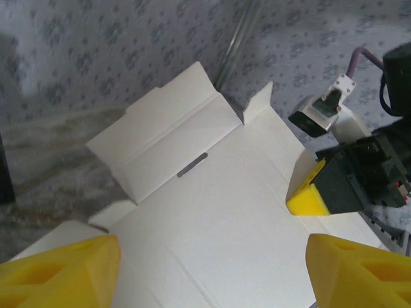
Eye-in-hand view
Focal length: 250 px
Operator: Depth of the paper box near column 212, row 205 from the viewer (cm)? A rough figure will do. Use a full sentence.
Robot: The paper box near column 212, row 205 is at a depth of 26 centimeters.
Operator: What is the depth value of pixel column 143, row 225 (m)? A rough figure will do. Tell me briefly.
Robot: Pixel column 143, row 225 sits 0.25 meters from the camera.
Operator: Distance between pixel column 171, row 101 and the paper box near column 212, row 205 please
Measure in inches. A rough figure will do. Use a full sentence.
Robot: The distance of pixel column 171, row 101 from the paper box near column 212, row 205 is about 4 inches.
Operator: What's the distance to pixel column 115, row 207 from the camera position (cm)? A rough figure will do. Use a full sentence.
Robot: In camera coordinates, pixel column 115, row 207 has a depth of 24 centimeters.
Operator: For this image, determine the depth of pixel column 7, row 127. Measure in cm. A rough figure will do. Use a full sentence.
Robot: The camera sees pixel column 7, row 127 at a depth of 46 centimeters.
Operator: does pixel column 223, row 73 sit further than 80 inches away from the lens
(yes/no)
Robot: No
